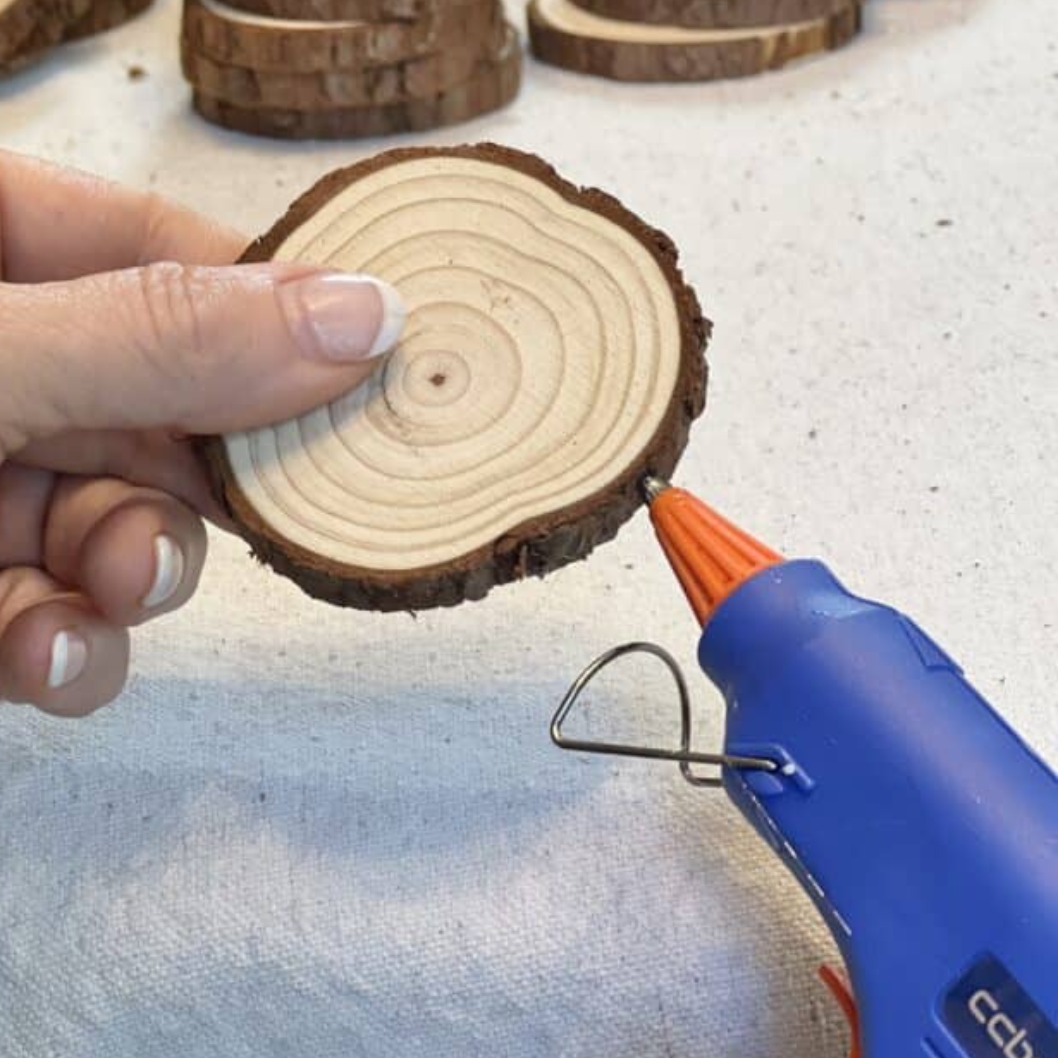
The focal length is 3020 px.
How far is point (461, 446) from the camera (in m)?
0.379
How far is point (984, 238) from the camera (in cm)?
51.1
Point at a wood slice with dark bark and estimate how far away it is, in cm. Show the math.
Location: (473, 384)
Opposite edges: (315, 596), (615, 198)
Size in the image = sqrt((615 - 315)^2 + (596 - 198)^2) = 498 px
Actual size: about 6.3 cm
Depth = focal length * actual size / size in the image = 3020 * 6.3 / 498 = 38.2 cm
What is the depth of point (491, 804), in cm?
39.0
